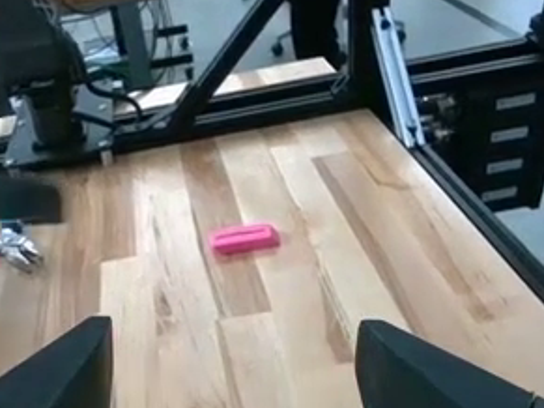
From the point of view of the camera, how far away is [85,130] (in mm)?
698

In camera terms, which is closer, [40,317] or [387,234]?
[40,317]

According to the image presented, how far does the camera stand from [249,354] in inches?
16.81

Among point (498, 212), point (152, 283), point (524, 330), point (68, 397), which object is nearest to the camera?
point (68, 397)

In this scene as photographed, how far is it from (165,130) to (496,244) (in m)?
0.380

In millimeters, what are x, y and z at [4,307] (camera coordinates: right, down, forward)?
(-229, 88, 486)

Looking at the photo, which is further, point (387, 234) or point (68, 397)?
point (387, 234)

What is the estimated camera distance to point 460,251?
513mm

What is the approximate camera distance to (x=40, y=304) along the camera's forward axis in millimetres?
486

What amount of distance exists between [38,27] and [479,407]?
60.7 cm

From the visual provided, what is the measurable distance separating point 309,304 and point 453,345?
0.346 feet

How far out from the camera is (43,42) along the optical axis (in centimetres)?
59.6

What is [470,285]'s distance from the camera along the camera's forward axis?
477mm

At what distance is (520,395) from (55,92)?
0.645 meters

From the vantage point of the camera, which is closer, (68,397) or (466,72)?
(68,397)

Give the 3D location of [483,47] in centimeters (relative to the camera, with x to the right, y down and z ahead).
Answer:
(25.8, -19.2, 81.0)

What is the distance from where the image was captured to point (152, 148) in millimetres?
715

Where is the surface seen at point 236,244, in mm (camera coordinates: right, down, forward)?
(-33, 35, 531)

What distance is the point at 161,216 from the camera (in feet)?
1.936

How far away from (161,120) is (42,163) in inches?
5.82

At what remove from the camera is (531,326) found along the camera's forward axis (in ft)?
1.433

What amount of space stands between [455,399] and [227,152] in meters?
0.624

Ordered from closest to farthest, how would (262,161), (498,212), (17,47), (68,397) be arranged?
1. (68,397)
2. (17,47)
3. (262,161)
4. (498,212)
